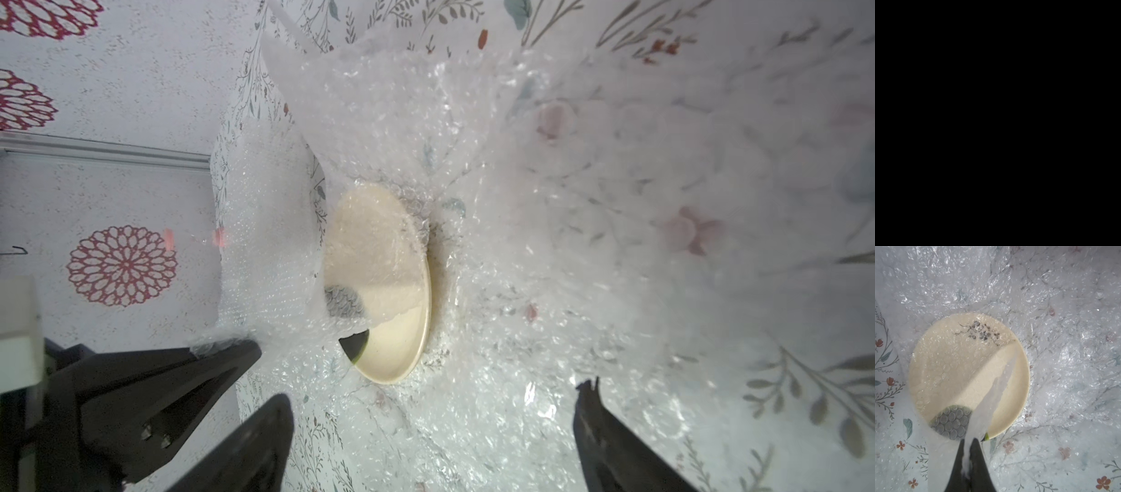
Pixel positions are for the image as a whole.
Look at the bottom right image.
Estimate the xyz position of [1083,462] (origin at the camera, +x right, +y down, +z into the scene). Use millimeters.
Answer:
(109, 115, 207)

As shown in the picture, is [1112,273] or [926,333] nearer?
[926,333]

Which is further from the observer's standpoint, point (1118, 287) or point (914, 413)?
point (1118, 287)

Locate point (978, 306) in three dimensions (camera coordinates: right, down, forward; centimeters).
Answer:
(-2.7, -7.7, 17.7)

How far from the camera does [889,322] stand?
163 mm

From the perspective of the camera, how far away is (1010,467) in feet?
0.644

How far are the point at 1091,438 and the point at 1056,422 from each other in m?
0.049

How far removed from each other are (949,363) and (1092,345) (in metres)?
0.182

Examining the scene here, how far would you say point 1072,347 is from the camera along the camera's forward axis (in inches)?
7.69

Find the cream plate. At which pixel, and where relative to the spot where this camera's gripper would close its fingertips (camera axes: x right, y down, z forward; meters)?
(1014, 392), offset (0.039, -0.021, 0.094)

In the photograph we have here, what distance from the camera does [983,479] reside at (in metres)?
0.061

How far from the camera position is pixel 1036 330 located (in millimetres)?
188

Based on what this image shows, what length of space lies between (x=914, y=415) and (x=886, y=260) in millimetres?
202

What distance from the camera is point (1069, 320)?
193 millimetres

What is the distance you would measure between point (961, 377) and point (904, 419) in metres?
0.099

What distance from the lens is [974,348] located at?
17.9 cm

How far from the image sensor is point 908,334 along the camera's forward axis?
0.548 feet

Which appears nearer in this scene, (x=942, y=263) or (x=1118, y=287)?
(x=942, y=263)
